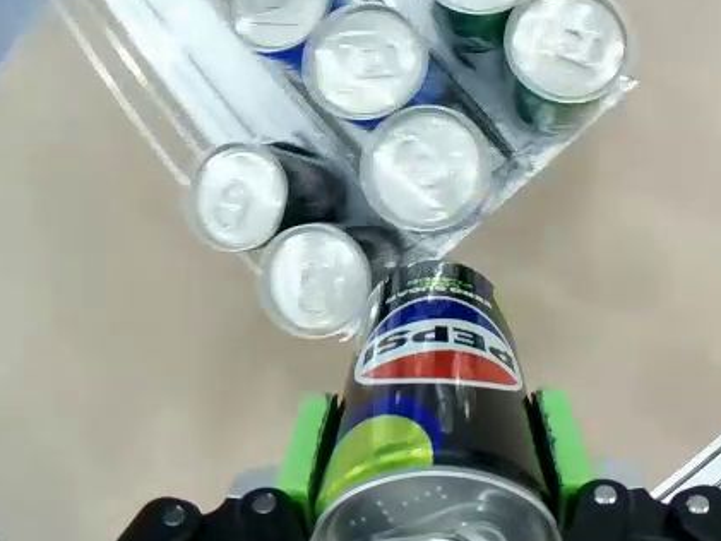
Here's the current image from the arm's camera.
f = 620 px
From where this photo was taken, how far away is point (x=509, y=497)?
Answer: I'd say 103 millimetres.
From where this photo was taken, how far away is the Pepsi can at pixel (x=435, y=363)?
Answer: I'd say 135 millimetres.
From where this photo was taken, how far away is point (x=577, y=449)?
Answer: I'd say 120 millimetres.
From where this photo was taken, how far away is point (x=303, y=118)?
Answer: I'd say 400 millimetres.
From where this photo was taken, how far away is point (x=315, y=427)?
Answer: I'd say 135 millimetres.
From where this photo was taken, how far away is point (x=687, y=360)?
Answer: I'd say 361 millimetres.
